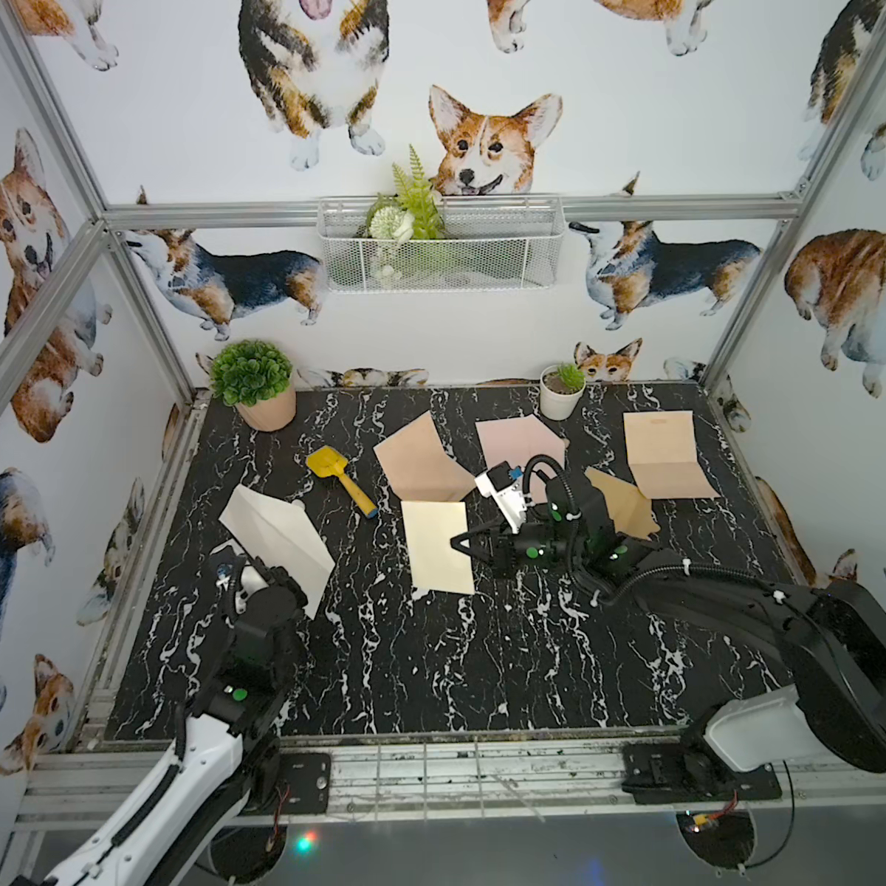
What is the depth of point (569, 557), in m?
0.675
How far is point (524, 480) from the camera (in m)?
0.734
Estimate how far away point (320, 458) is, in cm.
110.8
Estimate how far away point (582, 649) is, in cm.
87.3
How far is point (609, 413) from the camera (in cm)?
120.2
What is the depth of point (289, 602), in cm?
64.5
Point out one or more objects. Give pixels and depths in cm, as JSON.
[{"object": "yellow toy shovel", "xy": [327, 461], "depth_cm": 108.9}, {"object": "green plant in terracotta pot", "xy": [252, 377], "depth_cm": 103.6}, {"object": "small plant in white pot", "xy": [562, 385], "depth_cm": 113.1}]
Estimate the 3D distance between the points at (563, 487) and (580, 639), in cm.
36.6
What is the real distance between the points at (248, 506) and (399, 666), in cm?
35.4
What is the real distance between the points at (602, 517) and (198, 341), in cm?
90.1
